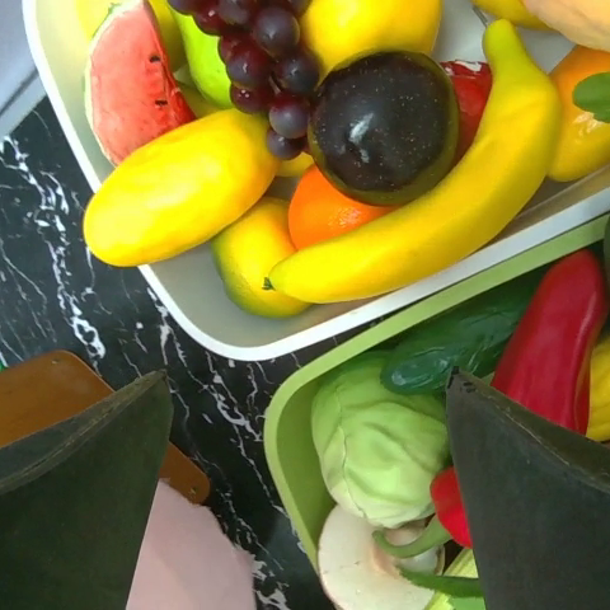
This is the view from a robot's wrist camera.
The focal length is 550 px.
Does dragging the red pepper at pixel (543, 369) leftward take it away from the middle of the image? No.
If the glossy dark round toy fruit at pixel (385, 104) were shoved sideways into the red pepper at pixel (543, 369), which side of the glossy dark round toy fruit at pixel (385, 104) would take the hit, left or right, as the camera sees it? Right.
